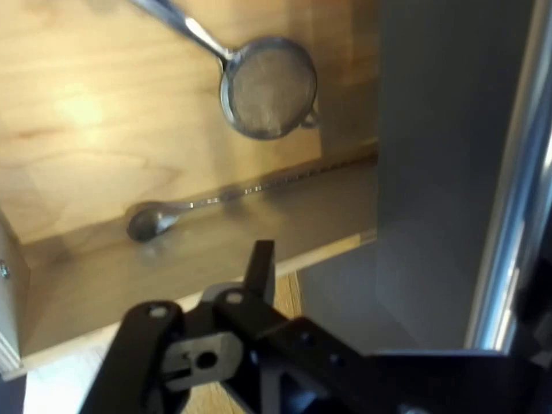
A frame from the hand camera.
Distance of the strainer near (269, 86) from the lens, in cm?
About 31.3 cm.
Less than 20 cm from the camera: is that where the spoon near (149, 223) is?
nope
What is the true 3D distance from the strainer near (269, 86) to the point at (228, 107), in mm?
Just about 35 mm.
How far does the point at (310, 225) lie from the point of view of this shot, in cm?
Depth: 32.4 cm.
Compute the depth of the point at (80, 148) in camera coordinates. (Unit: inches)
Maybe 11.3 in.
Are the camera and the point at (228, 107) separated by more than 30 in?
nope
